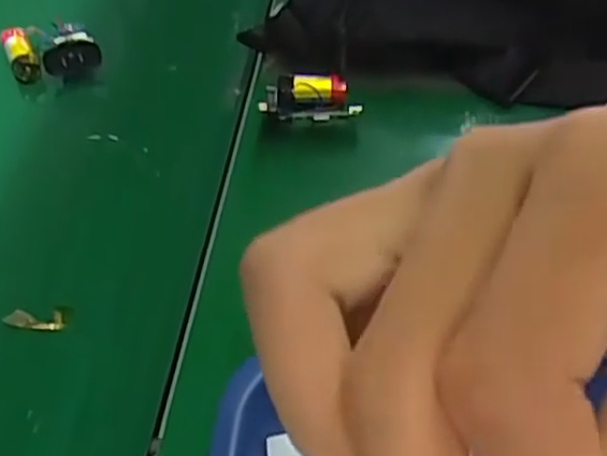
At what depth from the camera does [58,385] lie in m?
0.316

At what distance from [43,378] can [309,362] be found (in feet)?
0.744

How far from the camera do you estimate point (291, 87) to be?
41.1 cm

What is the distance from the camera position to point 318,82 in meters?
0.407

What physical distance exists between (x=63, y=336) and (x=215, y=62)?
0.643 feet

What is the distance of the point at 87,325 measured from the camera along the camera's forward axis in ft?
1.096

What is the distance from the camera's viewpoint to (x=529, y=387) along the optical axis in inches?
3.93

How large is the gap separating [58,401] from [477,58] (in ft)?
0.925

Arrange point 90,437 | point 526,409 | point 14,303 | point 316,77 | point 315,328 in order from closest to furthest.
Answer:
point 526,409 < point 315,328 < point 90,437 < point 14,303 < point 316,77

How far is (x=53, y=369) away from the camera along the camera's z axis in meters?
0.320

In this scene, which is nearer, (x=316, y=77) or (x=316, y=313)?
(x=316, y=313)

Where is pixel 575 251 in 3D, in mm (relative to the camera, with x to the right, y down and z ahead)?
(40, 3, 109)

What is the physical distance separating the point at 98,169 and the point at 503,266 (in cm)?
31.8

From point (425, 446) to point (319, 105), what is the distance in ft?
1.047

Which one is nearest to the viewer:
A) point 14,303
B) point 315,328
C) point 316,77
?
point 315,328

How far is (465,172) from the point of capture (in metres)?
0.130

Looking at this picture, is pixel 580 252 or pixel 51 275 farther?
pixel 51 275

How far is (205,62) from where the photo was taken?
0.447 meters

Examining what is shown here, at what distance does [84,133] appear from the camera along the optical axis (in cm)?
41.7

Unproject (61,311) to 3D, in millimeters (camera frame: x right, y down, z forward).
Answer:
(-111, 38, 337)

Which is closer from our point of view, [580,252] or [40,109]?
[580,252]

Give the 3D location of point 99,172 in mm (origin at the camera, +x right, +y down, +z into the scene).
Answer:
(-110, -30, 395)

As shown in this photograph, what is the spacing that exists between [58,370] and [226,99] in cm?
18.7
